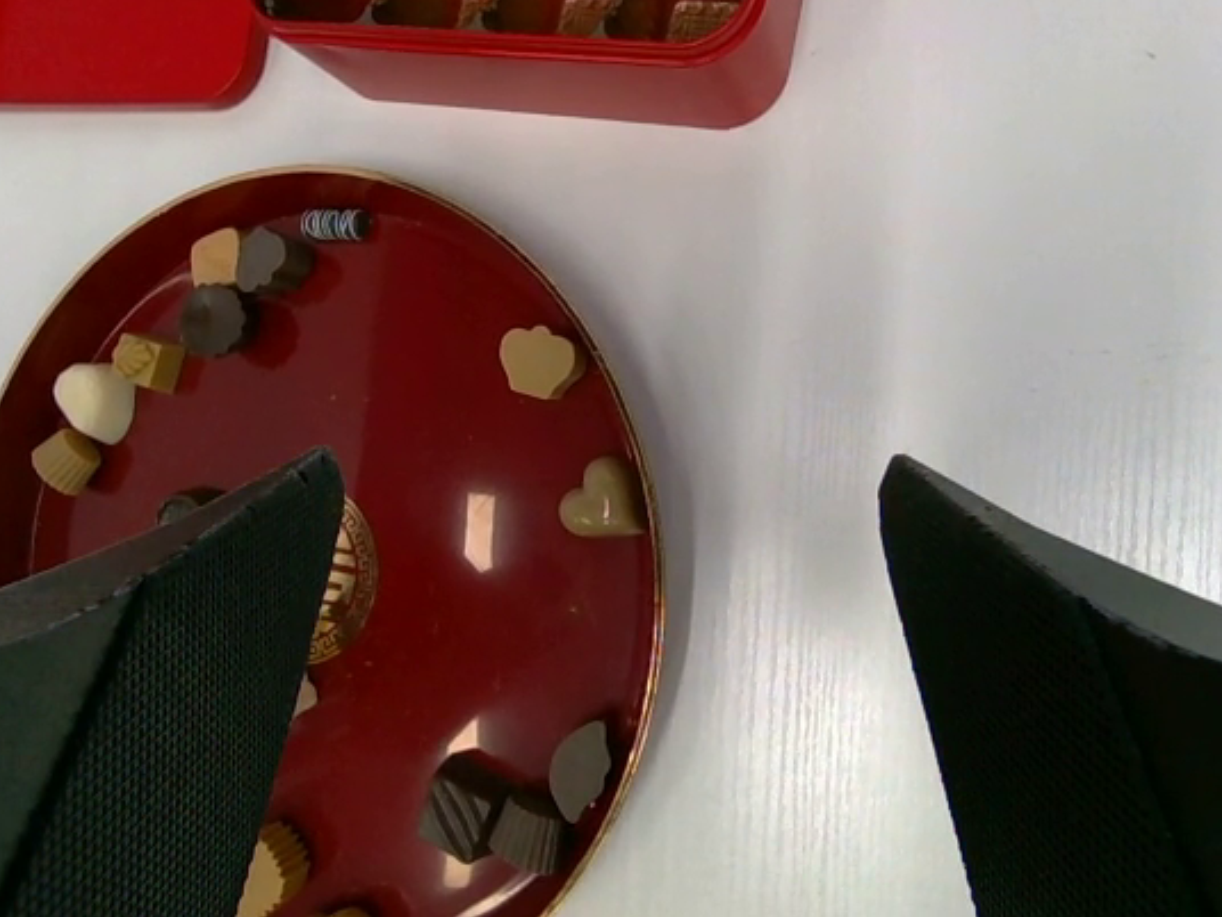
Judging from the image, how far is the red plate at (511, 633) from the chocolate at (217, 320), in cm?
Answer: roughly 16.5 centimeters
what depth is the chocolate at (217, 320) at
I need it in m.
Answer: roughly 0.343 meters
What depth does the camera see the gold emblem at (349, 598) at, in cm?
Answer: roughly 33.1 centimeters
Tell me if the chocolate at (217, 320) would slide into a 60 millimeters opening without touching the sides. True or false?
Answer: true
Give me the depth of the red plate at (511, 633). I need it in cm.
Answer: roughly 31.0 centimeters
